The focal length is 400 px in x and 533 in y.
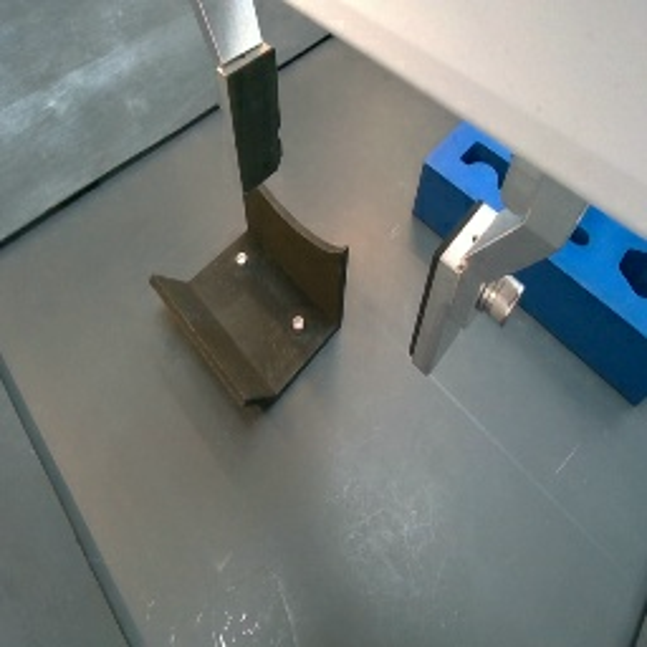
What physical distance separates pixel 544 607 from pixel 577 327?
0.167 meters

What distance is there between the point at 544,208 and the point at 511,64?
0.030 metres

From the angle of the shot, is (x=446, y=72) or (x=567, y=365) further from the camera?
(x=567, y=365)

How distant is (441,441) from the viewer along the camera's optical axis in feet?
0.987

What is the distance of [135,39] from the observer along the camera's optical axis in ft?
1.407

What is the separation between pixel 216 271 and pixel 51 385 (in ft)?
0.491

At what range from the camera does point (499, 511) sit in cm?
27.9

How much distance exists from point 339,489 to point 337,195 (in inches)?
9.14

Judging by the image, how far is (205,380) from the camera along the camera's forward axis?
320 mm

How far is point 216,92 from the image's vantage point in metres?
0.475

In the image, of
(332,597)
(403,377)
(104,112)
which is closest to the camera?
(332,597)

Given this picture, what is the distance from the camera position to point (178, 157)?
439mm

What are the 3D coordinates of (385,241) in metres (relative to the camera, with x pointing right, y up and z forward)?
(0.068, 0.061, 0.389)

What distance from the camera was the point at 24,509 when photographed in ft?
0.822

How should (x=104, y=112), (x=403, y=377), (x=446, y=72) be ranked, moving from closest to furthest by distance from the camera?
(x=446, y=72)
(x=403, y=377)
(x=104, y=112)

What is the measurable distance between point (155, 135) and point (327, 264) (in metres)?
0.269

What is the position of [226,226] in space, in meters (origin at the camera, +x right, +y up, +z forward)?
(-0.090, 0.073, 0.395)

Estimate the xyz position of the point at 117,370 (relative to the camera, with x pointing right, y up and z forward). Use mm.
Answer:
(-164, -29, 324)

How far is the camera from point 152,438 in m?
0.299

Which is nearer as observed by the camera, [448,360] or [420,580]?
[420,580]

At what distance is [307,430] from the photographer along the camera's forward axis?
0.996 feet

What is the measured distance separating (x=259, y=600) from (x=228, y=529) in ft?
0.133

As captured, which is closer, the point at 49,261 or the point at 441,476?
the point at 441,476
